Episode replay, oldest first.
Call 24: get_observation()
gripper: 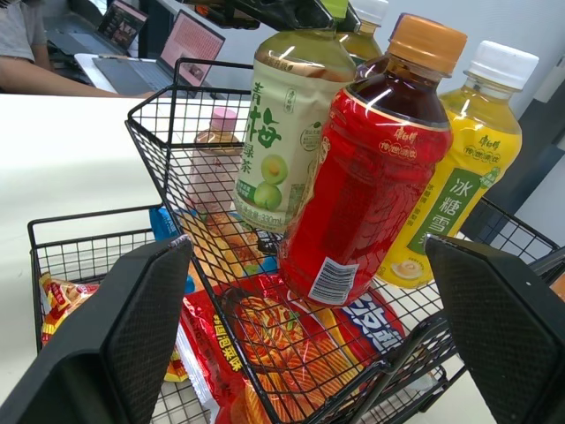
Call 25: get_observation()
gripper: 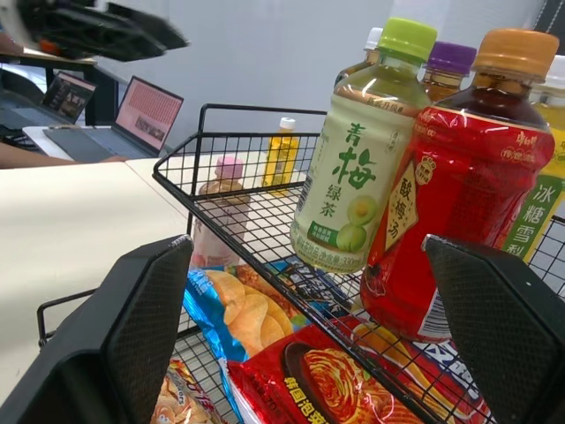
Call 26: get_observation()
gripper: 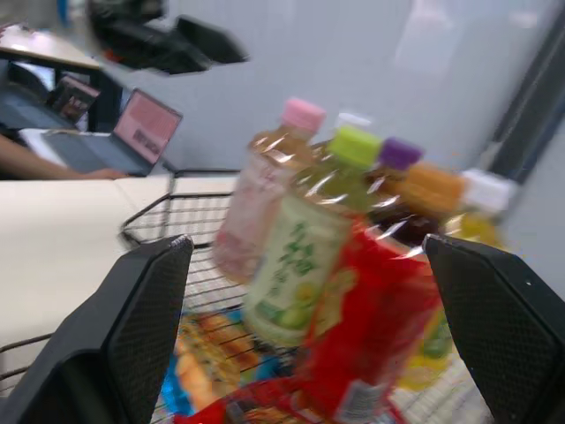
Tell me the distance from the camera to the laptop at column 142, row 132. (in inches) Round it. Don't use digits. forty-seven inches
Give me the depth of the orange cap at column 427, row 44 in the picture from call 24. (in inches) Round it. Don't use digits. five inches
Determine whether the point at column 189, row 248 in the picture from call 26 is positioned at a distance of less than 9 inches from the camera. yes
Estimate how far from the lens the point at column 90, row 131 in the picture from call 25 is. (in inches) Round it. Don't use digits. forty-seven inches
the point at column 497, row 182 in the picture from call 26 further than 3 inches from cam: yes
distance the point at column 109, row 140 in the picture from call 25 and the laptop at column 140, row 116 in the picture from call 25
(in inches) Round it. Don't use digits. five inches
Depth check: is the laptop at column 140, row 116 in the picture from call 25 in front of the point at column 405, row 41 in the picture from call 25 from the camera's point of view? no
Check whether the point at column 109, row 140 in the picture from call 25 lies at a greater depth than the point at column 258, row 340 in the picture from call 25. yes
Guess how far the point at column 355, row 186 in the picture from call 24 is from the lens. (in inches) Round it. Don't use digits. six inches
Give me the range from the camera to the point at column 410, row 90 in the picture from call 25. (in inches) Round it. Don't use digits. seven inches
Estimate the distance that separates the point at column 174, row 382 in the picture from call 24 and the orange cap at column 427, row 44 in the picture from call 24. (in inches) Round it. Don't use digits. twelve inches
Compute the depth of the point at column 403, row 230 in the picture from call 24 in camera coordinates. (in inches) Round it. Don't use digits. eight inches
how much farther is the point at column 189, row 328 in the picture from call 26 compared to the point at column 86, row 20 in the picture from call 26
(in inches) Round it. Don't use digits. three inches
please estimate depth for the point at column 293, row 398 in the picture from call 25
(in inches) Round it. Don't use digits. eight inches
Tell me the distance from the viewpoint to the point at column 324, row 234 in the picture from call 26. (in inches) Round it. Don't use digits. eight inches
